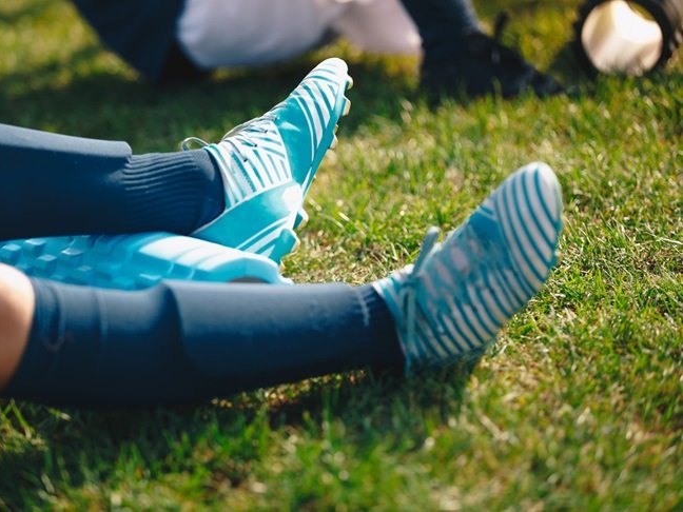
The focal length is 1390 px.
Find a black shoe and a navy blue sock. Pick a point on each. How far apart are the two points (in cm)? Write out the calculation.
Black shoe: pixel (482, 67), depth ≈ 207.5 cm
Navy blue sock: pixel (195, 339), depth ≈ 123.1 cm
Offset across the image ≈ 50.9 cm
Depth offset = 207.5 − 123.1 = 84.4 cm
Straight-line distance = √(offset across the image² + depth offset²) = √(50.9² + 84.4²) = 98.6 cm
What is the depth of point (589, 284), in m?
1.504
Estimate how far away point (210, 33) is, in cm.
222.9
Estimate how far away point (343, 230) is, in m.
1.692
